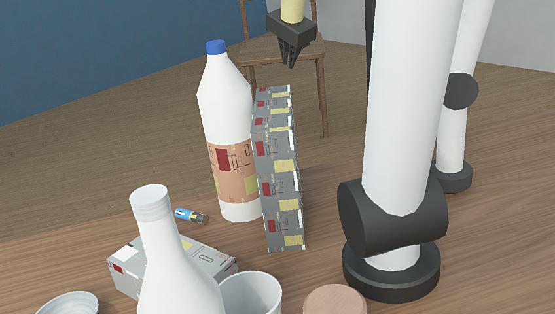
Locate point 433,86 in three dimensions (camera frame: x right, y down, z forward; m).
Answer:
(0.155, -0.071, 0.479)

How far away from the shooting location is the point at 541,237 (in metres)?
0.728

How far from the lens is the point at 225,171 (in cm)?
80.6

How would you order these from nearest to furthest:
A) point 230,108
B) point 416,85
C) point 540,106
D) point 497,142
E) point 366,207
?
point 416,85, point 366,207, point 230,108, point 497,142, point 540,106

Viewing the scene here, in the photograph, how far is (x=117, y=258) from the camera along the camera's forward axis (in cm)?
70.7

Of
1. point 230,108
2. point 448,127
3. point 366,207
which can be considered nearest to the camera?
point 366,207

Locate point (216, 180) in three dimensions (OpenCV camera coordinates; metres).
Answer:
(-0.106, 0.040, 0.835)

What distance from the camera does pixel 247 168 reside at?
0.809 m

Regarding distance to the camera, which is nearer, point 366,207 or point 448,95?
point 366,207

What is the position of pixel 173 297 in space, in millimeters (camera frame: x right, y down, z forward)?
(-87, 118, 404)

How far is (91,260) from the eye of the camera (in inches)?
31.86

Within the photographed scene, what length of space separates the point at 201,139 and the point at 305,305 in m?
2.249

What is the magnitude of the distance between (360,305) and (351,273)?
0.174m

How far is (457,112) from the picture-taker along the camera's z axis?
2.610 ft

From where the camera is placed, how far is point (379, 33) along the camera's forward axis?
1.526 ft

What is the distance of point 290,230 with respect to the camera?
2.461 feet

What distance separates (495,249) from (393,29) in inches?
16.96

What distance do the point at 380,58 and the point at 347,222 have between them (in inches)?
10.27

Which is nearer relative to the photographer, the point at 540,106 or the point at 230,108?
the point at 230,108

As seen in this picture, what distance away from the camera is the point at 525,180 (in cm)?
86.4

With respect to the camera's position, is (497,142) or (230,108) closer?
(230,108)

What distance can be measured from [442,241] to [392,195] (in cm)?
22.2

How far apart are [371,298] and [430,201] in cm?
15.7
